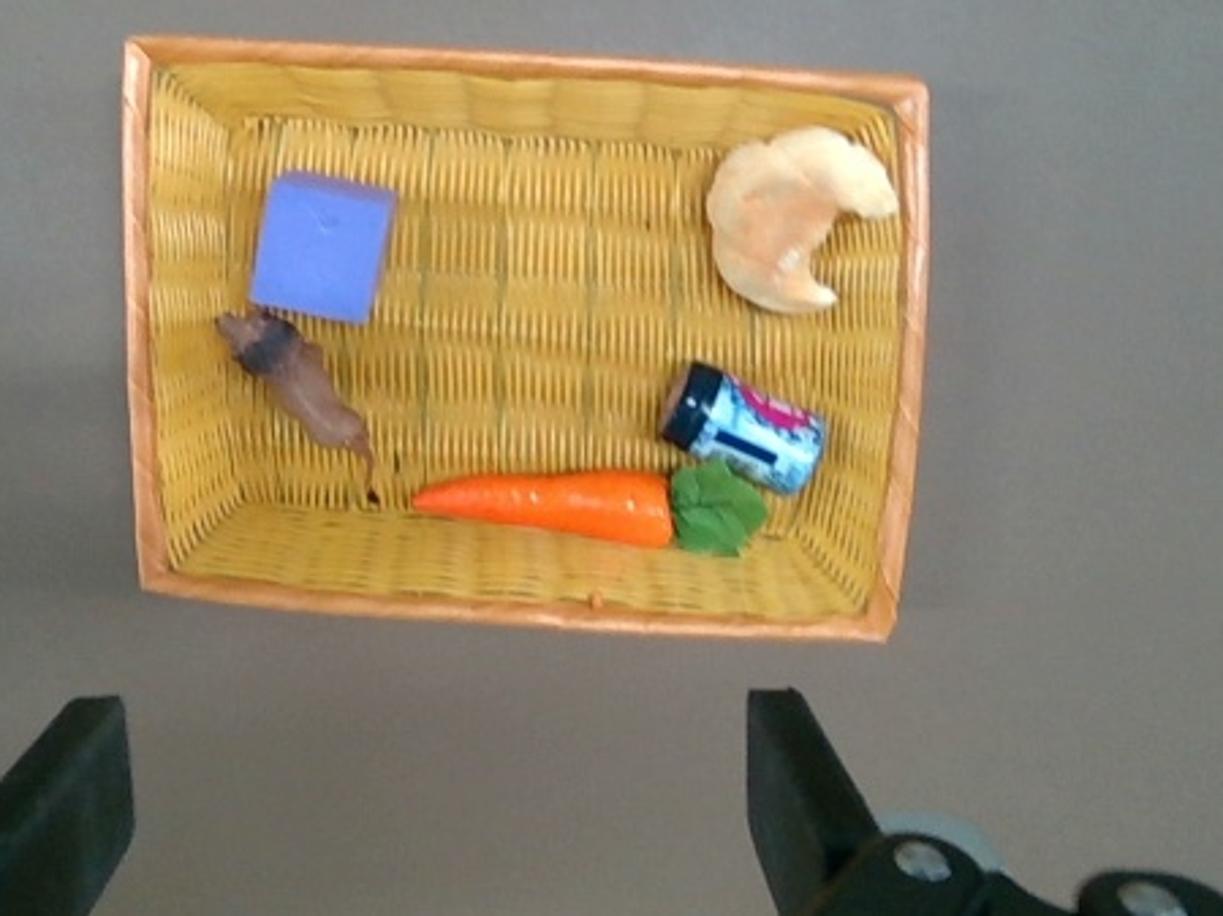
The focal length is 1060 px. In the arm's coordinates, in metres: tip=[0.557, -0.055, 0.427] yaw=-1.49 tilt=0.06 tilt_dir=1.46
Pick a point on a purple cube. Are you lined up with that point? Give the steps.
Purple cube: pixel (327, 226)
Where the gripper would land: (526, 352)
Gap right in the picture ≈ -0.095 m
Gap up in the picture ≈ 0.072 m
Picture right, in the arm's axes = (cos(yaw), sin(yaw)) = (cos(-1.49), sin(-1.49)) = (0.081, -0.997)
Picture up, in the arm's axes = (-sin(yaw), cos(yaw)) = (0.997, 0.081)
Move = gap right * picture right + gap up * picture up = -0.095 * (0.081, -0.997) + 0.072 * (0.997, 0.081) = (0.064, 0.101) m
Goal = tip + move = (0.557, -0.055) + (0.064, 0.101) = (0.621, 0.046) m
Distance to move = sqrt(0.064^2 + 0.101^2) = 0.120 m
Lined up (within 0.02 m)? 0.120 >= 0.02, so no
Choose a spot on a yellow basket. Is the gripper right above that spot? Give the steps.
Yellow basket: pixel (550, 286)
Where the gripper would land: (526, 352)
Gap right in the picture ≈ 0.014 m
Gap up in the picture ≈ 0.036 m
Picture right, in the arm's axes = (cos(yaw), sin(yaw)) = (cos(-1.49), sin(-1.49)) = (0.081, -0.997)
Picture up, in the arm's axes = (-sin(yaw), cos(yaw)) = (0.997, 0.081)
Move = gap right * picture right + gap up * picture up = 0.014 * (0.081, -0.997) + 0.036 * (0.997, 0.081) = (0.037, -0.011) m
Goal = tip + move = (0.557, -0.055) + (0.037, -0.011) = (0.594, -0.066) m
Distance to move = sqrt(0.037^2 + (-0.011)^2) = 0.039 m
Lined up (within 0.02 m)? 0.039 >= 0.02, so no
